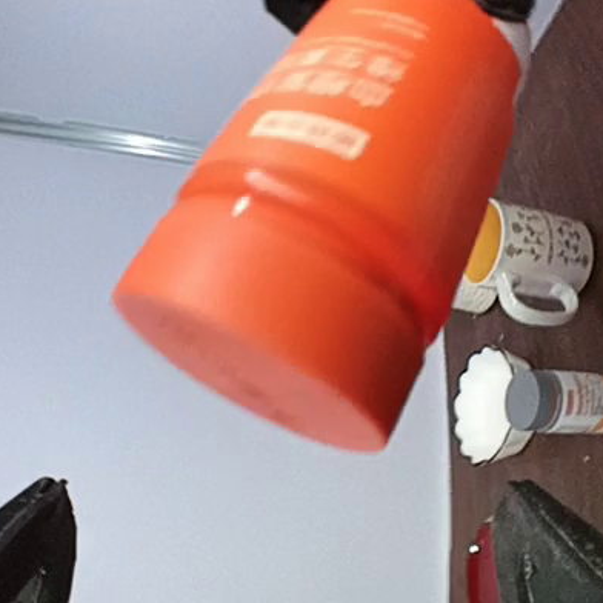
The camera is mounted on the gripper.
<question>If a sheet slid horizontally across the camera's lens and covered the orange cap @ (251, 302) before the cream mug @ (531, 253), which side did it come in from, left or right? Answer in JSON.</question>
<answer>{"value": "left"}</answer>
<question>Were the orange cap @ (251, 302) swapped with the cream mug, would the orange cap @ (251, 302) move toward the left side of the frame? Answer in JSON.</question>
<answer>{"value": "no"}</answer>
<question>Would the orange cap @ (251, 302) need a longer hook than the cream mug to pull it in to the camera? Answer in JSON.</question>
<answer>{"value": "no"}</answer>
